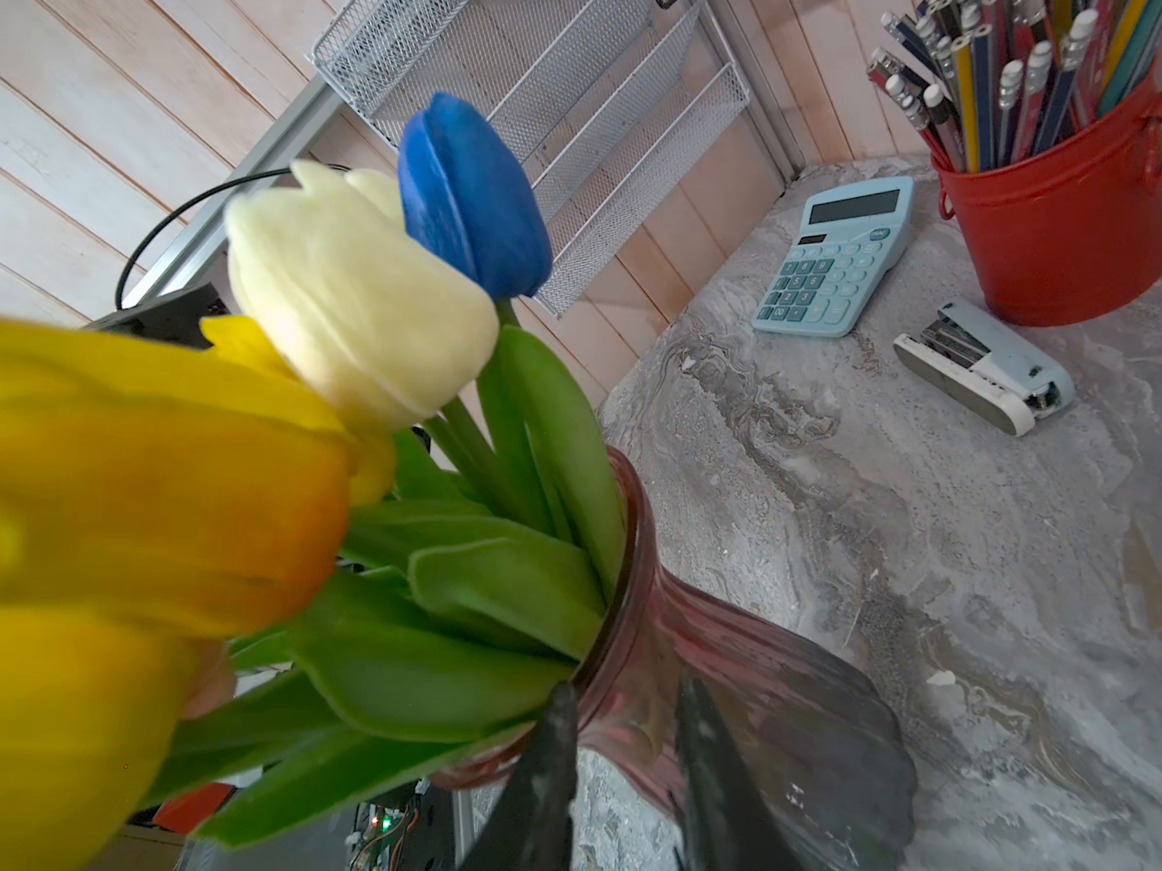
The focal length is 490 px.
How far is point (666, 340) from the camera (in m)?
0.652
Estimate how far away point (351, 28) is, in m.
0.471
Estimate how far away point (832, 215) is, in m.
0.496
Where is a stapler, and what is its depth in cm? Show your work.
Pixel: (967, 352)
Edge pixels: (927, 327), (1055, 412)
Size in the image = sqrt((1055 - 927)**2 + (412 - 327)**2) = 154 px
Real size ~ 9.4 cm
Distance from the camera = focal length * real size / size in the image = 490 * 9.4 / 154 = 29.9 cm
